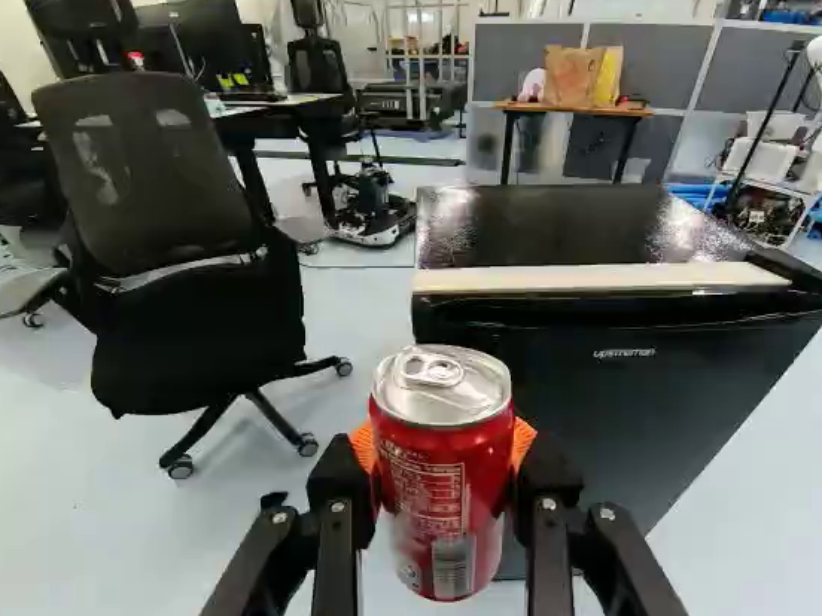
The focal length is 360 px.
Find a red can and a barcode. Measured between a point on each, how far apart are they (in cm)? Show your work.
Red can: pixel (448, 479), depth ≈ 12.3 cm
Barcode: pixel (451, 552), depth ≈ 14.2 cm
Gap in the image plane ≈ 3.6 cm
Depth gap = 14.2 − 12.3 = 1.9 cm
Total distance = √(gap in the image plane² + depth gap²) = √(3.6² + 1.9²) = 4.1 cm
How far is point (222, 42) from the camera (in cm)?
178.0
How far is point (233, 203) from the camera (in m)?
0.865
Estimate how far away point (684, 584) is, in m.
0.870
